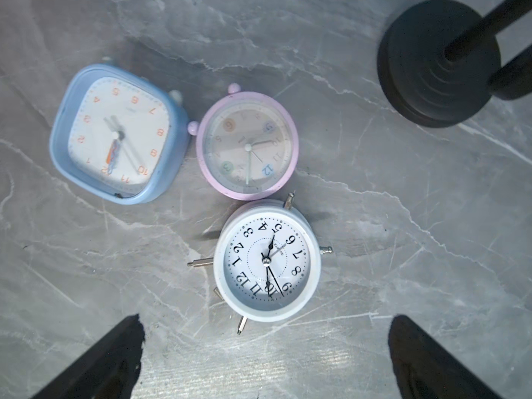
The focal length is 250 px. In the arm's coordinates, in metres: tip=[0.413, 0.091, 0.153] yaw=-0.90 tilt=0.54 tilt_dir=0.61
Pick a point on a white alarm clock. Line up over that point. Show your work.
White alarm clock: pixel (267, 257)
Spot straight below the gripper: (263, 267)
Gap right in the image ≈ 0.003 m
Gap up in the image ≈ 0.008 m
Image right, in the arm's axes = (cos(yaw), sin(yaw)) = (cos(-0.90), sin(-0.90)) = (0.622, -0.783)
Image up, in the arm's axes = (-sin(yaw), cos(yaw)) = (0.783, 0.622)
Move = gap right · image right + gap up · image up = 0.003 · (0.622, -0.783) + 0.008 · (0.783, 0.622) = (0.008, 0.003) m
Target = tip + move = (0.413, 0.091) + (0.008, 0.003) = (0.421, 0.094) m
Distance to move = √(0.008² + 0.003²) = 0.009 m
Already lined up (within 0.02 m)? 0.009 < 0.02, so yes
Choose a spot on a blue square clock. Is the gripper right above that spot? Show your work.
Blue square clock: pixel (119, 138)
Spot straight below the gripper: (263, 267)
Gap right in the image ≈ -0.114 m
Gap up in the image ≈ 0.093 m
Image right, in the arm's axes = (cos(yaw), sin(yaw)) = (cos(-0.90), sin(-0.90)) = (0.622, -0.783)
Image up, in the arm's axes = (-sin(yaw), cos(yaw)) = (0.783, 0.622)
Move = gap right · image right + gap up · image up = -0.114 · (0.622, -0.783) + 0.093 · (0.783, 0.622) = (0.002, 0.147) m
Target = tip + move = (0.413, 0.091) + (0.002, 0.147) = (0.415, 0.238) m
Distance to move = √(0.002² + 0.147²) = 0.147 m
Lined up (within 0.02 m)? 0.147 ≥ 0.02, so no
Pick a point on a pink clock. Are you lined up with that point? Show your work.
Pink clock: pixel (247, 136)
Spot straight below the gripper: (263, 267)
Gap right in the image ≈ -0.014 m
Gap up in the image ≈ 0.099 m
Image right, in the arm's axes = (cos(yaw), sin(yaw)) = (cos(-0.90), sin(-0.90)) = (0.622, -0.783)
Image up, in the arm's axes = (-sin(yaw), cos(yaw)) = (0.783, 0.622)
Move = gap right · image right + gap up · image up = -0.014 · (0.622, -0.783) + 0.099 · (0.783, 0.622) = (0.069, 0.073) m
Target = tip + move = (0.413, 0.091) + (0.069, 0.073) = (0.482, 0.164) m
Distance to move = √(0.069² + 0.073²) = 0.100 m
Lined up (within 0.02 m)? 0.100 ≥ 0.02, so no
